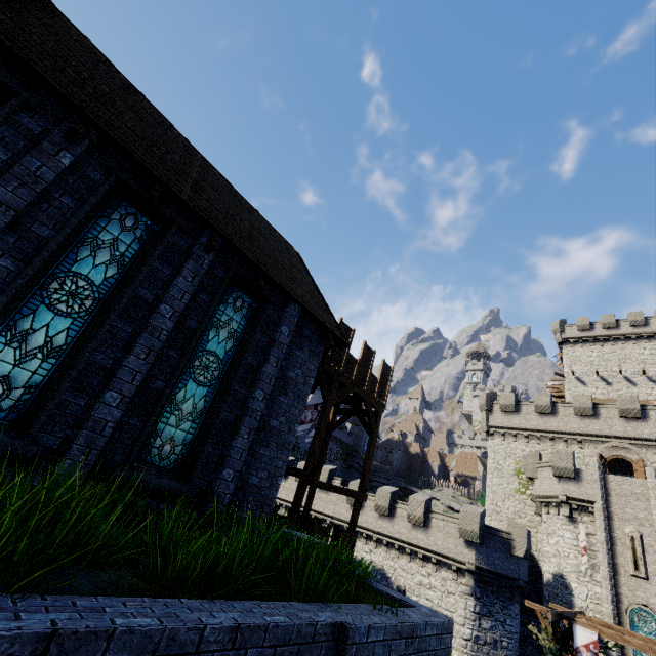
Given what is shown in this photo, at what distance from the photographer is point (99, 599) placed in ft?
8.48

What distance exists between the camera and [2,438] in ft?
16.2

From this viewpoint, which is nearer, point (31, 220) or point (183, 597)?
point (183, 597)

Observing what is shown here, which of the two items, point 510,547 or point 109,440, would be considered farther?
point 510,547

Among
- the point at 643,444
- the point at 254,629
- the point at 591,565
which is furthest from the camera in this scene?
the point at 643,444

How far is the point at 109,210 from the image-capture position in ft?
21.9

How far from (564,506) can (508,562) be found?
19.6ft

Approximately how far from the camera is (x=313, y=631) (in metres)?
3.58

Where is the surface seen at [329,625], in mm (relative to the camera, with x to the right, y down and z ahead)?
(18, 3426, 3773)

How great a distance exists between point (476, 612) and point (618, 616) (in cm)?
824

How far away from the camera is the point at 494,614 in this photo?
21234 mm

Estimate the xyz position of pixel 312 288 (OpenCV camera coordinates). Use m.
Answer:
(-0.56, -1.39, 11.59)

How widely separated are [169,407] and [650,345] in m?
50.7

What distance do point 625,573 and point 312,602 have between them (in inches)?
1088

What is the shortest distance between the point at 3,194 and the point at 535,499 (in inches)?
1368

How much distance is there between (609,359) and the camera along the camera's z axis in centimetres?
3938

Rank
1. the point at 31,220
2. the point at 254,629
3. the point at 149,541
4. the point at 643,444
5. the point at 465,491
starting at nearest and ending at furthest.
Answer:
the point at 254,629 < the point at 149,541 < the point at 31,220 < the point at 643,444 < the point at 465,491

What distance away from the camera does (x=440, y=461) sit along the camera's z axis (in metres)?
72.3

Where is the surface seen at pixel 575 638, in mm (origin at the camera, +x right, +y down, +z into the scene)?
(10601, 13279, 14047)

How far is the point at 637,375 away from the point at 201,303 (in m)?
48.2

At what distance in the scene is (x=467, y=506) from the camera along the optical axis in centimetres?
2389

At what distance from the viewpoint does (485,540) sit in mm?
22641

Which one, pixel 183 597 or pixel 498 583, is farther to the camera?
pixel 498 583
